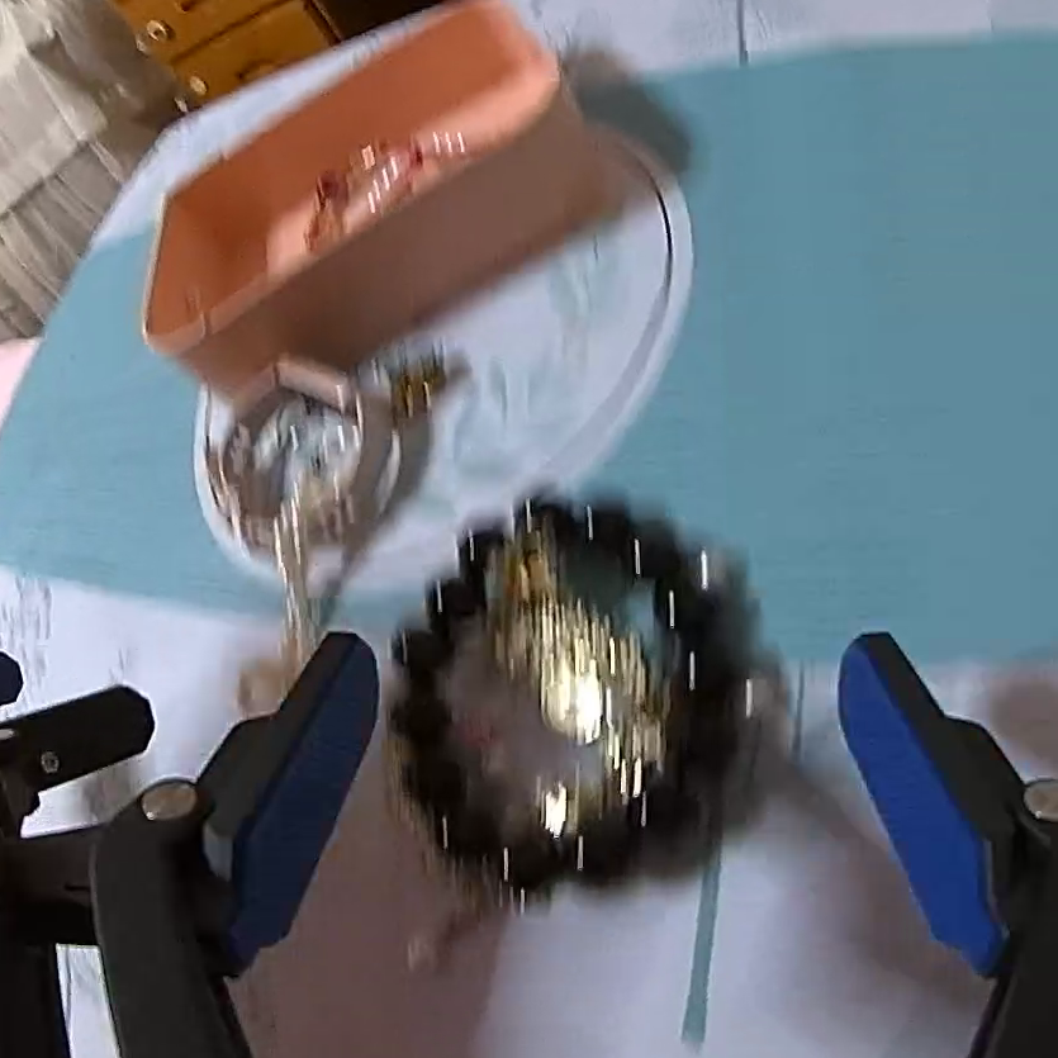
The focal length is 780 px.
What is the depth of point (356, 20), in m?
1.004
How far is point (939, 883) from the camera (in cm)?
7.3
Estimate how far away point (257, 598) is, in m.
0.224
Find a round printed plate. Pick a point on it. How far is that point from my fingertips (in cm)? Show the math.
Where the fingertips would meet: pixel (614, 650), depth ≈ 12.9 cm
Round printed plate: pixel (558, 350), depth ≈ 23.1 cm
Ahead = object depth - fingertip depth = 23.1 - 12.9 = 10.2 cm
Right of the fingertips ≈ -1.6 cm
Down from the fingertips ≈ -6.2 cm
Distance = sqrt(ahead^2 + right^2 + down^2) = sqrt(10.2^2 + (-1.6)^2 + (-6.2)^2) = 12.0 cm
